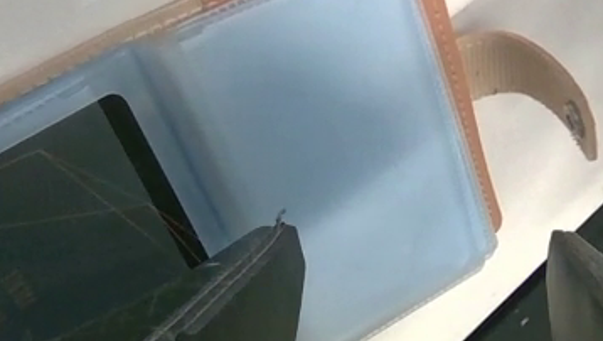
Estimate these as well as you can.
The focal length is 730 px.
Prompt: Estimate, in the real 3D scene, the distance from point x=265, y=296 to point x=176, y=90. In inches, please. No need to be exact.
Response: 2 in

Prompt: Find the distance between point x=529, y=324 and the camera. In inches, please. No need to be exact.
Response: 10 in

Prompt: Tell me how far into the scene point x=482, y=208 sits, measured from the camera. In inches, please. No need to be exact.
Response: 8 in

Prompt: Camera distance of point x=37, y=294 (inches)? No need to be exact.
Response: 6 in

